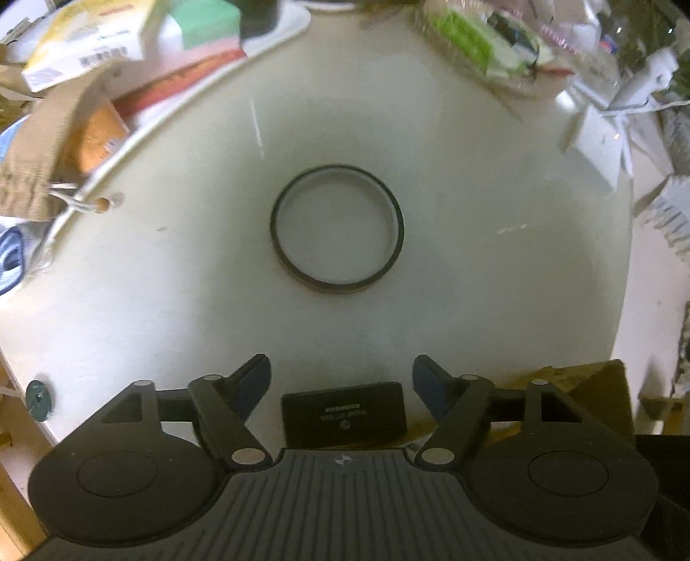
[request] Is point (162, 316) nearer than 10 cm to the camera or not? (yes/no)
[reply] No.
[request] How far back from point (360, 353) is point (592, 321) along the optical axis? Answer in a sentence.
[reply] Depth-wise, point (592, 321) exceeds point (360, 353) by 3.6 cm.
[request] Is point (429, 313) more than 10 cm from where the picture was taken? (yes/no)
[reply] Yes.
